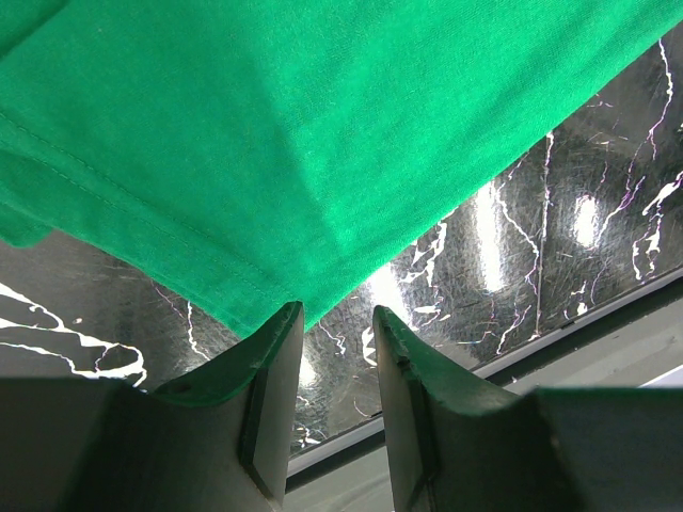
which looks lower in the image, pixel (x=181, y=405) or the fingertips pixel (x=181, y=405)
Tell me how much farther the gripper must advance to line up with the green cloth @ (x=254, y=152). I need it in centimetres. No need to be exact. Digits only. 3
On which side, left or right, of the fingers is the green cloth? left
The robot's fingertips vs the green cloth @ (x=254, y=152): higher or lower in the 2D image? lower
